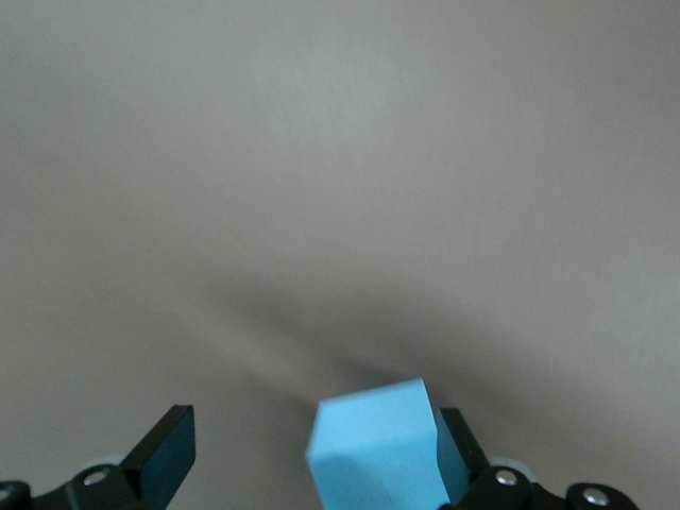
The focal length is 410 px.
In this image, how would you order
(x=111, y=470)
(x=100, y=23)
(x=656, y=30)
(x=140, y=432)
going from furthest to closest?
(x=140, y=432) → (x=100, y=23) → (x=656, y=30) → (x=111, y=470)

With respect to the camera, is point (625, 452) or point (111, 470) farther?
point (625, 452)

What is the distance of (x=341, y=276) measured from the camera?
0.780 ft

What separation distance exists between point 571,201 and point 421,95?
101 mm

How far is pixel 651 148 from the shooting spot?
0.220 m

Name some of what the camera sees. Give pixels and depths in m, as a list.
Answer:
- blue block [376, 446]: 0.163 m

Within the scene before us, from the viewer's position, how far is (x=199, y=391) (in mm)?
253

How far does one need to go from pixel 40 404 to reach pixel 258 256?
0.174m

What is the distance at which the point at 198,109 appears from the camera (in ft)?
0.771

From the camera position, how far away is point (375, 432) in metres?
0.170

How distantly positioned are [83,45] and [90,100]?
3.1 cm

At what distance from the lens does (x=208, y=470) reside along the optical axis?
0.258 metres

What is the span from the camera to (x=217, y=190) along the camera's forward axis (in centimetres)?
23.9

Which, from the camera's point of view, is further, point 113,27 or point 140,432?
point 140,432

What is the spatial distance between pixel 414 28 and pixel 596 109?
107 millimetres

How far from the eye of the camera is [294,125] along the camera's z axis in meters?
0.232

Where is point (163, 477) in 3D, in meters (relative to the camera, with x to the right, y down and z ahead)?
(-0.055, 0.066, 0.124)

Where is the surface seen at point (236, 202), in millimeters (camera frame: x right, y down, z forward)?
(-62, -33, 239)
